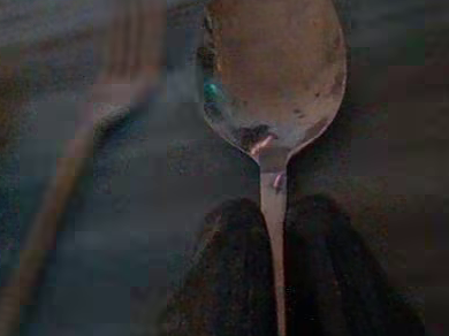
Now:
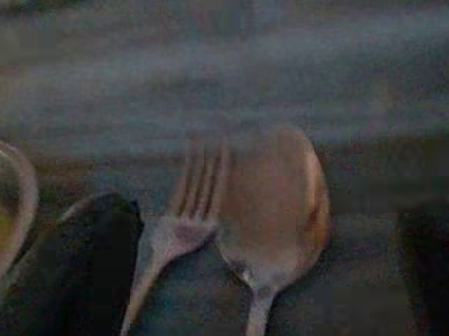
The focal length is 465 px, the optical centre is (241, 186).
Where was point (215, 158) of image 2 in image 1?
[150, 15]
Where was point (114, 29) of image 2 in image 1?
out of view
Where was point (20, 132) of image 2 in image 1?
out of view
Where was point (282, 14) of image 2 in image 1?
out of view
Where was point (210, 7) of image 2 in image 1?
out of view
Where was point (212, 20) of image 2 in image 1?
out of view
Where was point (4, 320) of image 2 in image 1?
on the gripper
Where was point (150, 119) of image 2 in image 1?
out of view
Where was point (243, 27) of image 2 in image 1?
out of view
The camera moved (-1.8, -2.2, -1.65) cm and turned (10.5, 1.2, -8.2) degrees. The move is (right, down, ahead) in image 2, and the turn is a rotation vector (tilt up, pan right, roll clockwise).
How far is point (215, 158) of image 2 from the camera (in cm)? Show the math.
Same point in image 1: (150, 15)
Lens distortion: small
With the camera's turn undone = (150, 15) rotated by (-10.5, -1.2, 8.2) degrees = (163, 95)
Disparity in y = 95 - 158 = -63 px
Pixels from centre = 95 - 186 = -91 px
Depth = (focal length · move down - pixels from centre · move ahead) / disparity = (465 · (-2.2) - (-91) · (-1.65)) / (-63) = (-1023 - 150.15) / (-63) = -1173.15 / (-63) = 18.6 cm
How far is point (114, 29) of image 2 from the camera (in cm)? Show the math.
Same point in image 1: out of view, so can't triangulate
Depth ≈ 31.5 cm
